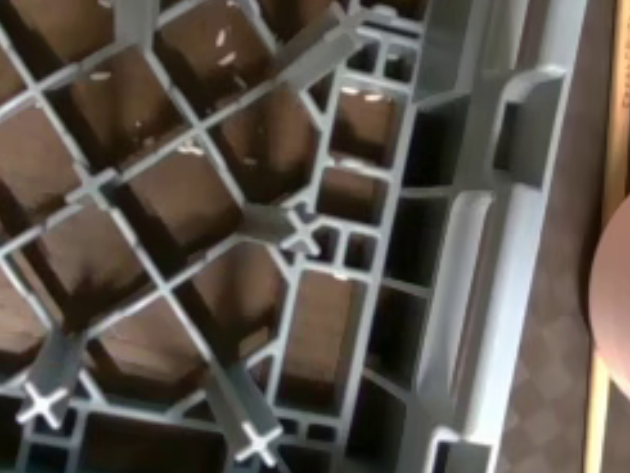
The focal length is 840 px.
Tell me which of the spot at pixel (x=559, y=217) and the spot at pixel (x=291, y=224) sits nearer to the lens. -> The spot at pixel (x=291, y=224)
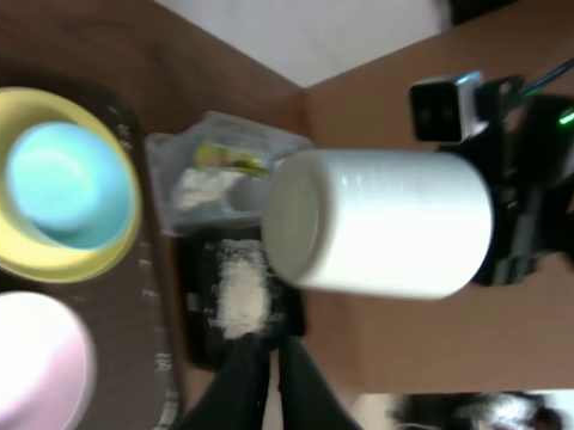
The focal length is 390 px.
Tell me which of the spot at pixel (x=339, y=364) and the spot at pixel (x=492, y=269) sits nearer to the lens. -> The spot at pixel (x=492, y=269)
